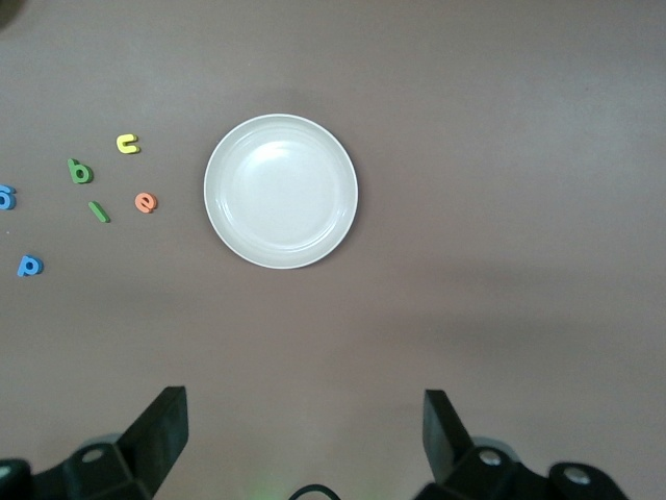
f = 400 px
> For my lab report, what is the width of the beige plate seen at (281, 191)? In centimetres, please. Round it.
20 centimetres.
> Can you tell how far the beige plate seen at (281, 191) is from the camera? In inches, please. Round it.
21 inches.
